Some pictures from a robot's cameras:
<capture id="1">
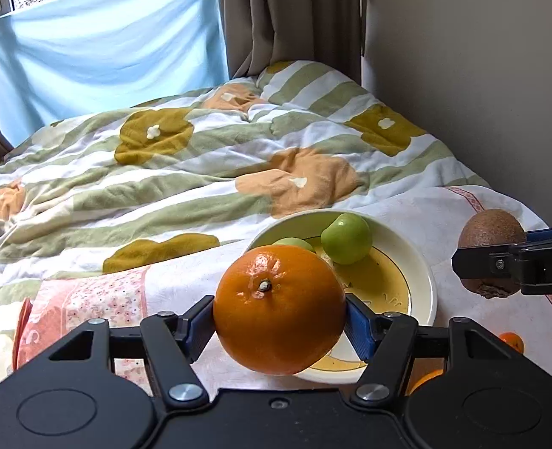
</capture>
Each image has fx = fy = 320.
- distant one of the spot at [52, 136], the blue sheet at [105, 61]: the blue sheet at [105, 61]
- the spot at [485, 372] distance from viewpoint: 5.9cm
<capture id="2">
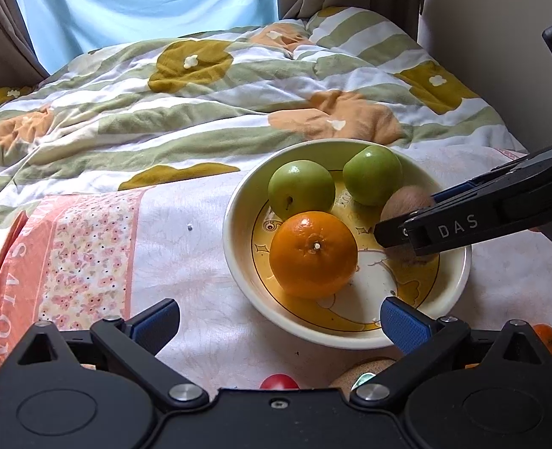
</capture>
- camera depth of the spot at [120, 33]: 111.0cm
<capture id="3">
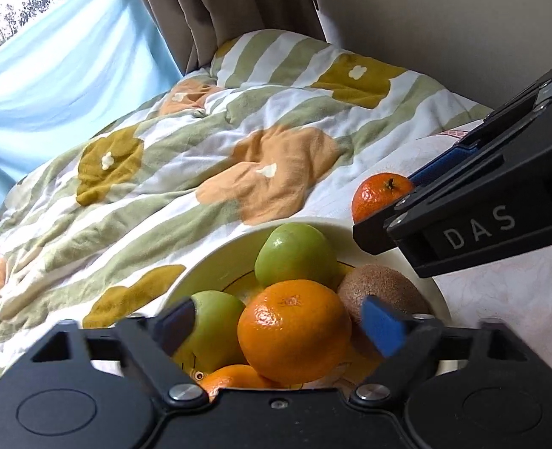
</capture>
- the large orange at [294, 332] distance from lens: 15.2cm
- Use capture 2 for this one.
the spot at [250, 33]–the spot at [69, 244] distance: 101.3cm
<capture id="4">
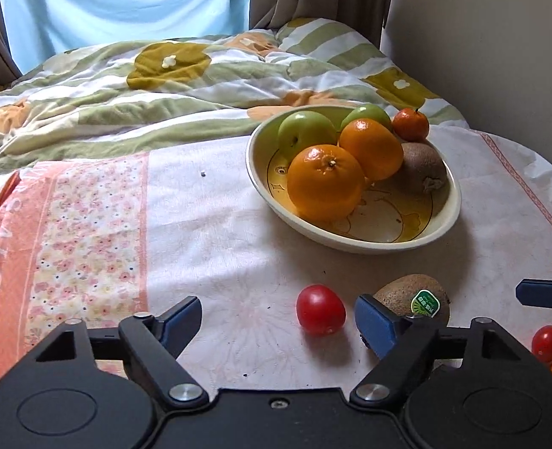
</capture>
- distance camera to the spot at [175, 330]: 11.0cm
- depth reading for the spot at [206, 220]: 26.0cm
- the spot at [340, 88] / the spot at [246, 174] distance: 59.3cm
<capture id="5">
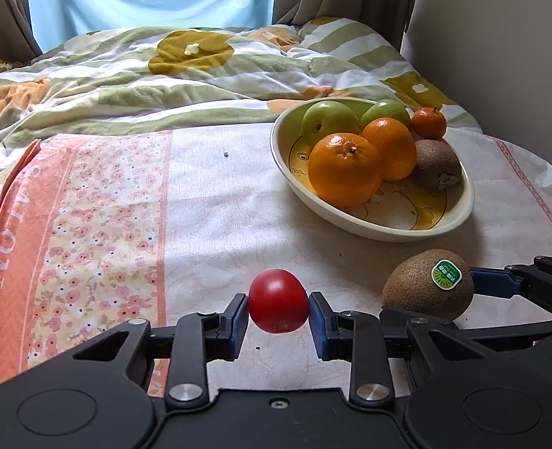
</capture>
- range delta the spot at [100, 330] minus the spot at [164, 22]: -98.1cm
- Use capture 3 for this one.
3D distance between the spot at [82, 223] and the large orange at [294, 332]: 71.4cm
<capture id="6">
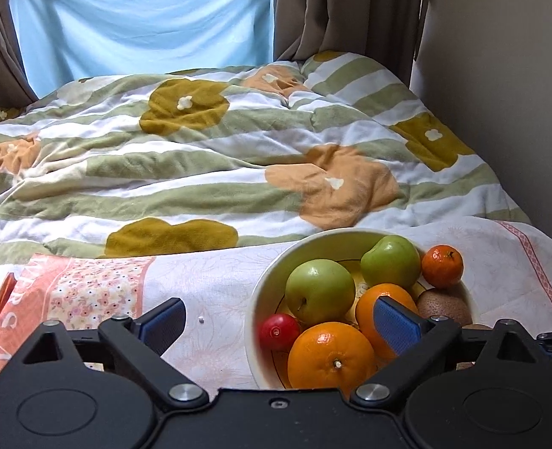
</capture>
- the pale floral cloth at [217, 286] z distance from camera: 28.6cm
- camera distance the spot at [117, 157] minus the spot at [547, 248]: 36.5cm
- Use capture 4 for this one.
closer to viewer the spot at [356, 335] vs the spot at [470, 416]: the spot at [470, 416]
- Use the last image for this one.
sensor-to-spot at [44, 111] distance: 88.3cm
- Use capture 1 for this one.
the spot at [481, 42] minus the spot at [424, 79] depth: -30.7cm
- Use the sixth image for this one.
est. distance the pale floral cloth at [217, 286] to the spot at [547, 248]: 42.5cm
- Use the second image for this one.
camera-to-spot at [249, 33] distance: 99.4cm
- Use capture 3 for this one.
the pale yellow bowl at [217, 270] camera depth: 23.7cm
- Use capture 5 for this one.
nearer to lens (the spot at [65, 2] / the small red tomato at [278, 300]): the small red tomato at [278, 300]
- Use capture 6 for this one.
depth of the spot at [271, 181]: 63.6cm
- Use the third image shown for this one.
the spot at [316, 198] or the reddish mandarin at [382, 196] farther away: the spot at [316, 198]
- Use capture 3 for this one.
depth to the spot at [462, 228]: 6.5cm
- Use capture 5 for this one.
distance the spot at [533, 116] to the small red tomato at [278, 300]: 101.8cm
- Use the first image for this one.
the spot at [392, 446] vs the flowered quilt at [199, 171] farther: the flowered quilt at [199, 171]
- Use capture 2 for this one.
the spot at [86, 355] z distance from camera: 8.4cm
